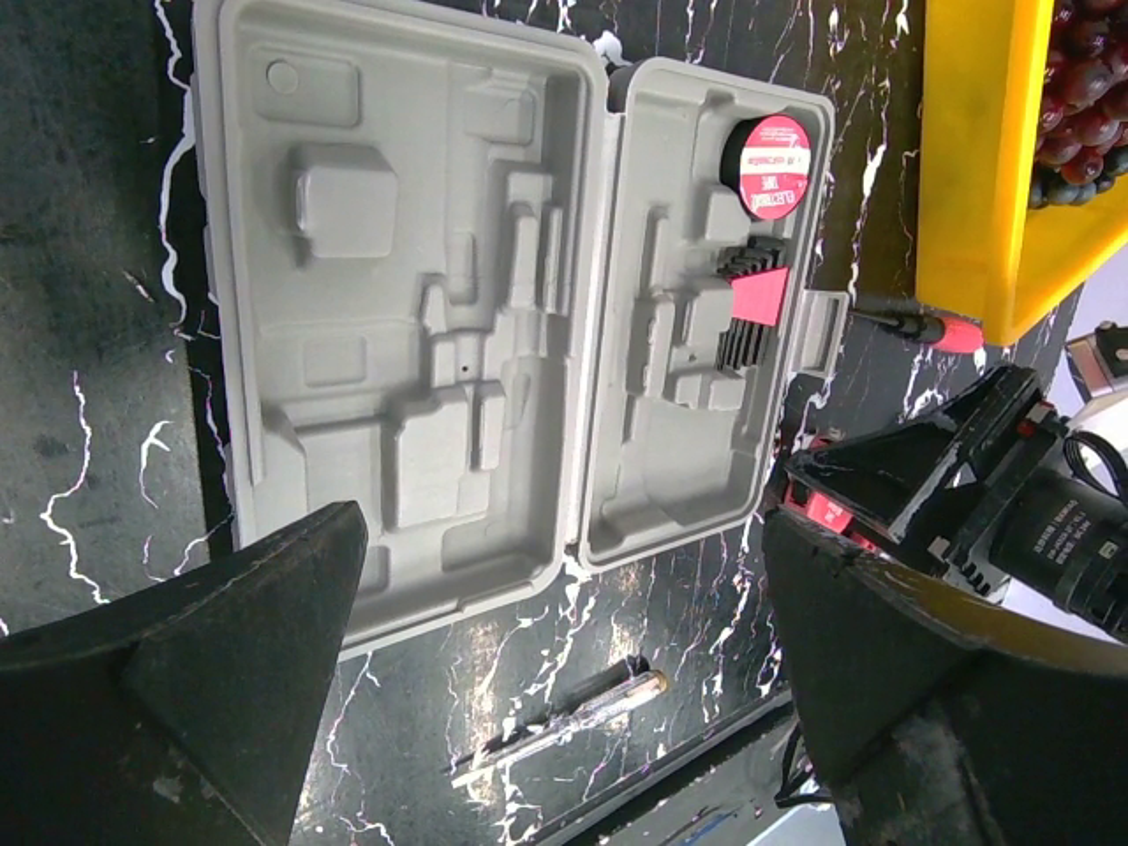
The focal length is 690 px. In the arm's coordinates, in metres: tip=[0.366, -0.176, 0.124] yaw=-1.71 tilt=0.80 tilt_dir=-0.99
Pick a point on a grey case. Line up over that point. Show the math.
Grey case: pixel (404, 265)
Where the gripper would land: (367, 394)
Error right in the picture ≈ 0.016 m
Error up in the picture ≈ 0.041 m
Picture right, in the arm's axes = (cos(yaw), sin(yaw)) = (cos(-1.71), sin(-1.71)) = (-0.139, -0.990)
Picture up, in the arm's axes = (-sin(yaw), cos(yaw)) = (0.990, -0.139)
Move = error right * picture right + error up * picture up = 0.016 * (-0.139, -0.990) + 0.041 * (0.990, -0.139) = (0.038, -0.022) m
Goal = tip + move = (0.366, -0.176) + (0.038, -0.022) = (0.404, -0.198) m
Length of the move = sqrt(0.038^2 + (-0.022)^2) = 0.044 m
Lined up already (within 0.02 m)? 0.044 >= 0.02, so no
